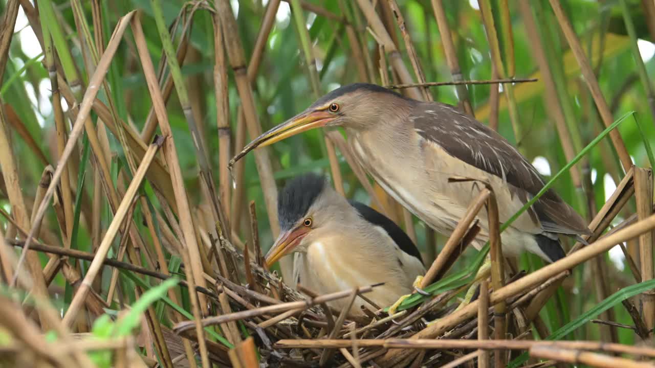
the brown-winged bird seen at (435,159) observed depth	722 millimeters.
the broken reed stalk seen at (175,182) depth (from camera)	598 millimeters.
